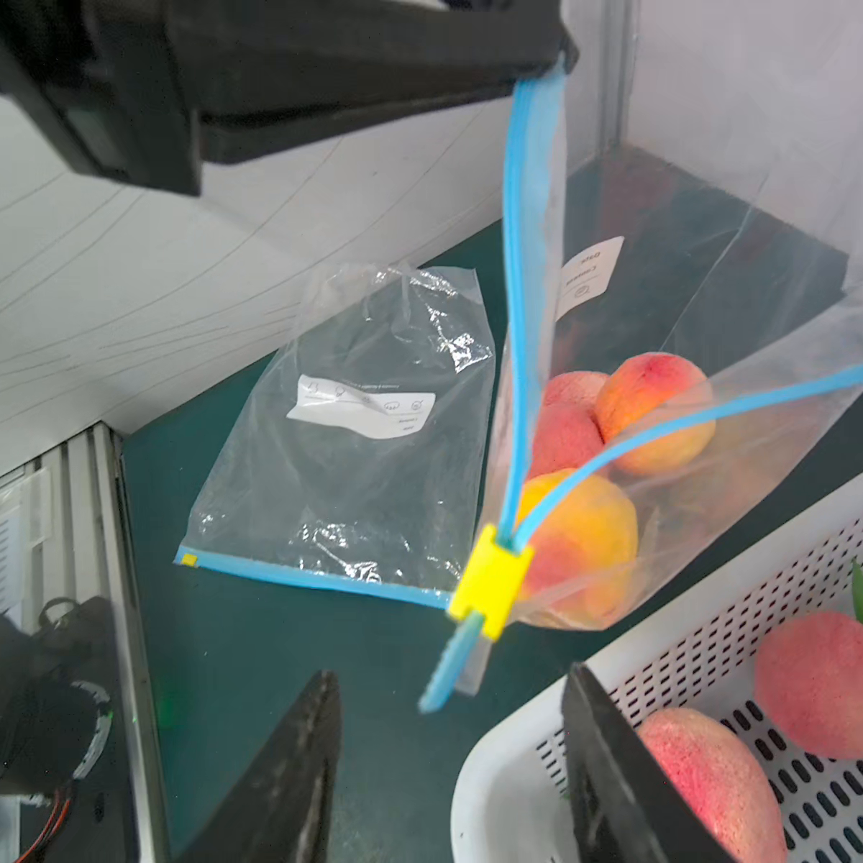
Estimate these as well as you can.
(1) How far forward of the tool tip is the blue strip at (231,564), along the tool axis in cm?
Solution: 26.2 cm.
(2) lateral delta fingertips to the blue strip at (231,564)
Give it in cm.
Solution: 18.6 cm left.
